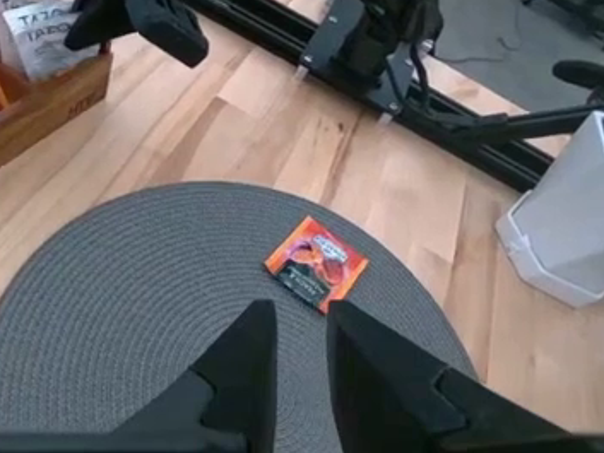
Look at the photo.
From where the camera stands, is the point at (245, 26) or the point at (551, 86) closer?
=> The point at (245, 26) is closest.
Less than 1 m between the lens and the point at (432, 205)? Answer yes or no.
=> yes
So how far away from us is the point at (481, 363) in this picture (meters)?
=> Somewhere near 0.477 m.
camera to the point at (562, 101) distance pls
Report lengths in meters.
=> About 2.899 m.
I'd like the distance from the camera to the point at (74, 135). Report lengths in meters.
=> 0.442 m, roughly.
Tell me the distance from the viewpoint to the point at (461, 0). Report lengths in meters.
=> It's about 3.200 m away.
